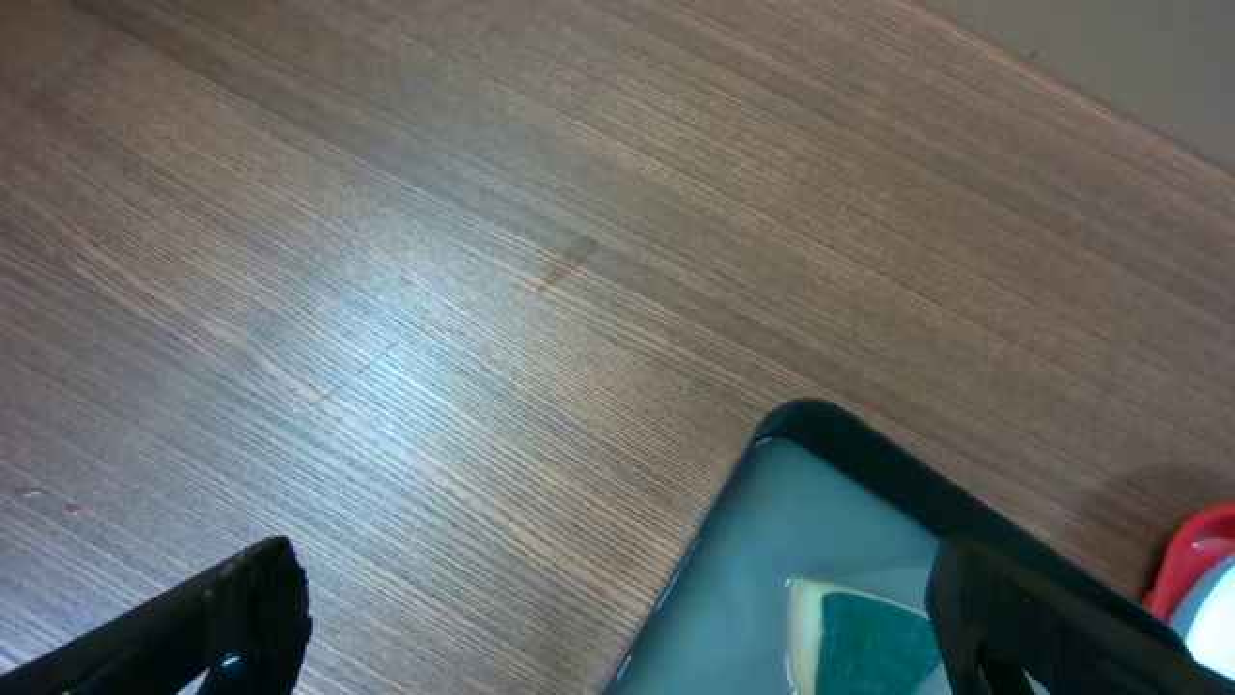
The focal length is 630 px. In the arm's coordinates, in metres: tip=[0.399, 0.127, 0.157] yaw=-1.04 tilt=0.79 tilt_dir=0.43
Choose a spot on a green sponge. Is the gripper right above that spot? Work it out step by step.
Green sponge: pixel (863, 649)
Going straight down, the gripper lands at: (574, 565)
Offset right in the image ≈ 0.105 m
Offset up in the image ≈ -0.029 m
Image right, in the arm's axes = (cos(yaw), sin(yaw)) = (cos(-1.04), sin(-1.04)) = (0.506, -0.862)
Image up, in the arm's axes = (-sin(yaw), cos(yaw)) = (0.862, 0.506)
Move = offset right × image right + offset up × image up = 0.105 × (0.506, -0.862) + (-0.029) × (0.862, 0.506) = (0.028, -0.105) m
New position = tip + move = (0.399, 0.127) + (0.028, -0.105) = (0.427, 0.022) m
Distance to move = √(0.028² + (-0.105)²) = 0.109 m
Lined up (within 0.02 m)? 0.109 ≥ 0.02, so no
